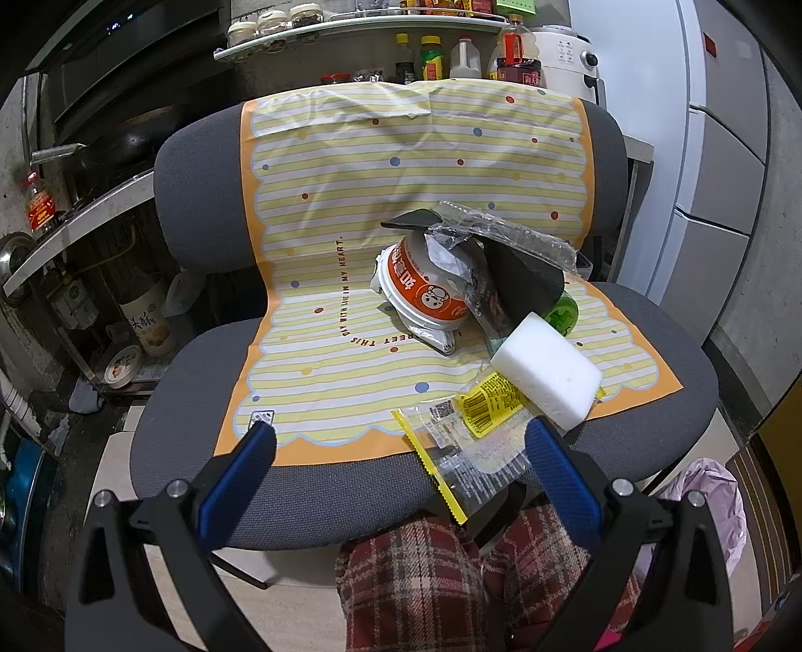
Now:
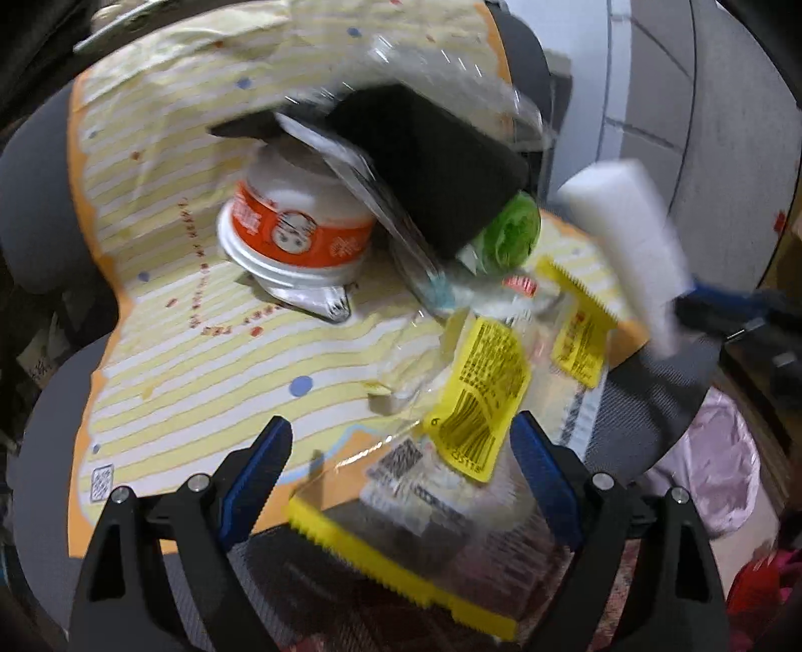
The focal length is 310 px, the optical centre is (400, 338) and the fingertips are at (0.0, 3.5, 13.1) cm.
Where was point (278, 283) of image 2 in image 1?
[416, 323]
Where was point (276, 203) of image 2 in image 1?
[428, 278]
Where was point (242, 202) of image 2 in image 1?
[402, 266]
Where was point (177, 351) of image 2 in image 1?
[330, 349]
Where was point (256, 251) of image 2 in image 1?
[407, 300]
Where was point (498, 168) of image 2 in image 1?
[549, 288]
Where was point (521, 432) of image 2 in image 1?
[539, 437]
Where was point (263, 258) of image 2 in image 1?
[410, 306]
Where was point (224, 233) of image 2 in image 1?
[383, 281]
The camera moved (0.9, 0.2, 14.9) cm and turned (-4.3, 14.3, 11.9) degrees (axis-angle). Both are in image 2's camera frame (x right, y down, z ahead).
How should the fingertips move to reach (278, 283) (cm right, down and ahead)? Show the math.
Match in image 1: (416, 323)
Lens distortion: too large to triangulate
Depth by eye ~ 21.8 cm
Right of the camera ~ -9.1 cm
Down from the camera ~ -4.2 cm
From the fingertips = (right, down, depth) - fingertips = (-9.1, -4.2, 21.8) - (0.0, 3.5, 13.1) = (-9.1, -7.7, 8.7) cm
If I closed now, would that point be between the fingertips? no
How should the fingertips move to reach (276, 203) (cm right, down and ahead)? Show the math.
Match in image 1: (428, 278)
Lens distortion: too large to triangulate
Depth by eye ~ 18.3 cm
Right of the camera ~ -8.4 cm
Down from the camera ~ -9.1 cm
From the fingertips = (right, down, depth) - fingertips = (-8.4, -9.1, 18.3) - (0.0, 3.5, 13.1) = (-8.4, -12.6, 5.2) cm
If I closed now, would that point be between the fingertips? no
